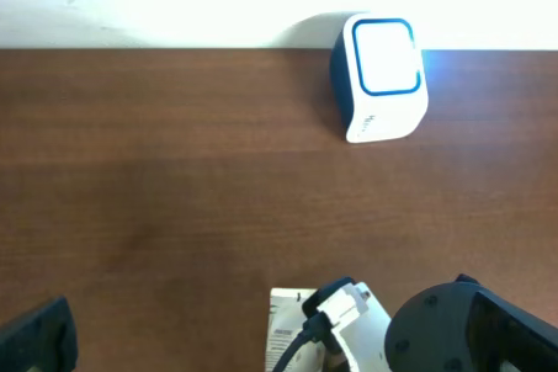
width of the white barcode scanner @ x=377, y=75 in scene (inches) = 4
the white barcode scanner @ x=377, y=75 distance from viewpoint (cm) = 44
